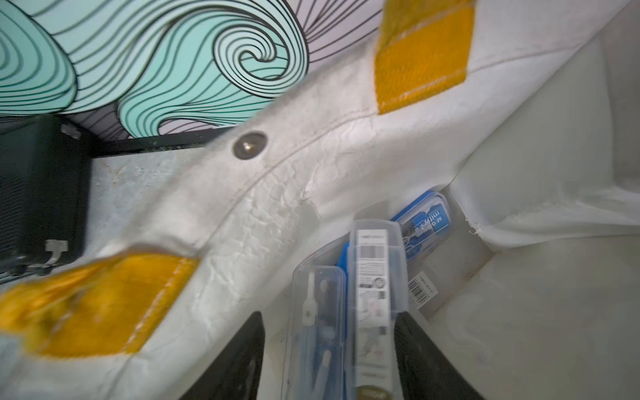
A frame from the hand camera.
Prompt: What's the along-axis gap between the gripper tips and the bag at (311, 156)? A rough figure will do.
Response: 3 centimetres

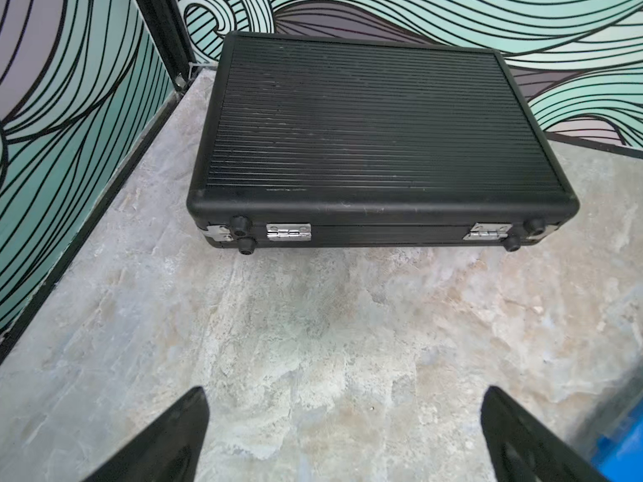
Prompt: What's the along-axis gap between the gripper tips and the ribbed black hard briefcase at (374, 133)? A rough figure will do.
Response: 19 centimetres

